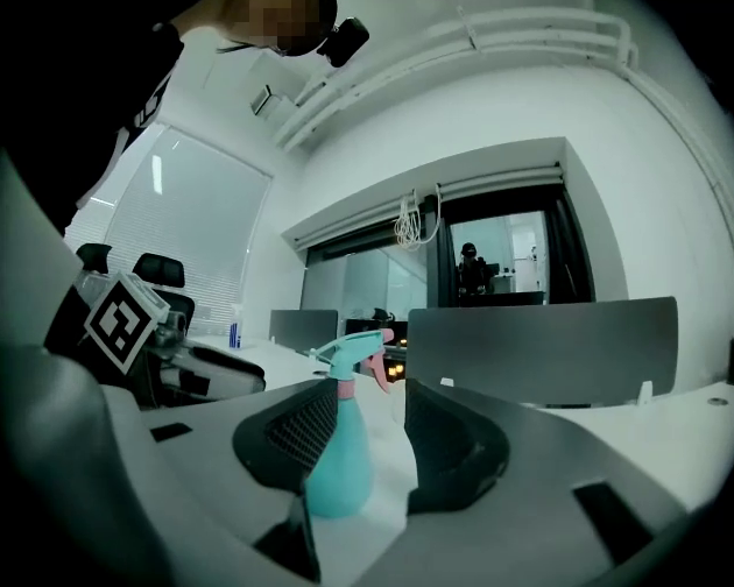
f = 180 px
What's the 3D distance the surface at (288, 176) to the surface at (403, 202)? Tell me briefly.
About 142 centimetres, straight-line.
What is the true 3D distance from the surface at (276, 172) to the surface at (411, 366)? Tell me briefly.
Just about 205 centimetres.
Which is the more faraway one, the surface at (338, 231) or the surface at (403, 202)? Answer in a sentence.
The surface at (338, 231) is deeper.
Measure the surface at (470, 355) to the surface at (534, 268), straight line. Answer in a sentence.
It's about 93 centimetres.
